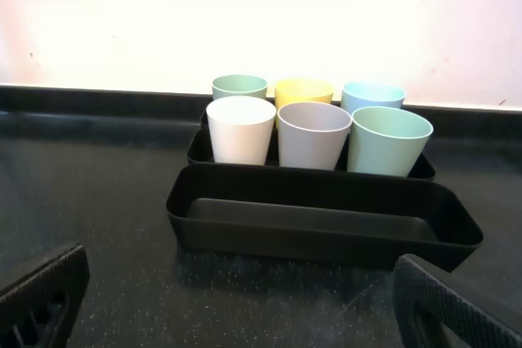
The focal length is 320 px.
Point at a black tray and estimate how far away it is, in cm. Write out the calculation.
Position in the image: (319, 239)
Endpoints: (167, 201), (480, 231)
Span in the image = √((480 - 167)² + (231 - 201)²) = 314 px
Real span ≈ 25.9 cm
Distance from the camera = focal length · real span / span in the image = 320 · 25.9 / 314 = 26.4 cm
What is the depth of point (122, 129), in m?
0.52
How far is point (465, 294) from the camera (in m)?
0.07
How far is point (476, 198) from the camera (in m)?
0.35
